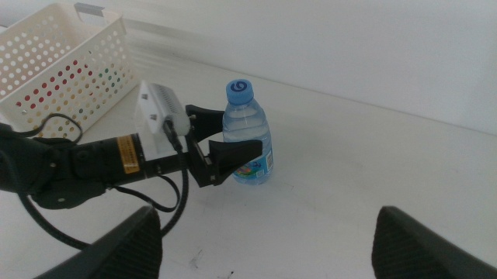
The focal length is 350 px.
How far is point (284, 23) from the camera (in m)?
0.594
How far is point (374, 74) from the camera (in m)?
0.575
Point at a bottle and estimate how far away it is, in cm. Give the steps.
Location: (245, 126)
Edges: (224, 137), (268, 127)
Span in pixels = sqrt((268 - 224)^2 + (137 - 127)^2) = 45 px
Physical span ≈ 5.7 cm
Distance from the camera = focal length * physical span / span in pixels = 350 * 5.7 / 45 = 44.3 cm
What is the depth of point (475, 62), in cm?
48.4
